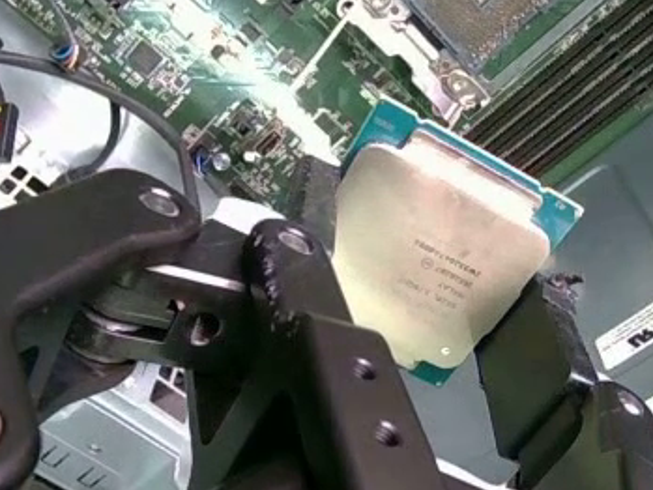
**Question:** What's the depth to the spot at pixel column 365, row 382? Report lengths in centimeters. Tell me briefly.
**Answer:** The camera sees the spot at pixel column 365, row 382 at a depth of 8.4 cm.

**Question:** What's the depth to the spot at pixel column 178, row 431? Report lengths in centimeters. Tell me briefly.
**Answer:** The camera sees the spot at pixel column 178, row 431 at a depth of 31.7 cm.

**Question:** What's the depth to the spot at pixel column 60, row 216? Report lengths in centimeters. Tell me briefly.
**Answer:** The camera sees the spot at pixel column 60, row 216 at a depth of 9.5 cm.

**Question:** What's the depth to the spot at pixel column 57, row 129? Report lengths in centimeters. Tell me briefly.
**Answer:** The camera sees the spot at pixel column 57, row 129 at a depth of 34.7 cm.

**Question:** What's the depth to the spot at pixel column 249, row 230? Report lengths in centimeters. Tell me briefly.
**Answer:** The camera sees the spot at pixel column 249, row 230 at a depth of 12.0 cm.

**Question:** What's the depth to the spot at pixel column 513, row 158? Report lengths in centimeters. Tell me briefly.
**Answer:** The camera sees the spot at pixel column 513, row 158 at a depth of 32.2 cm.

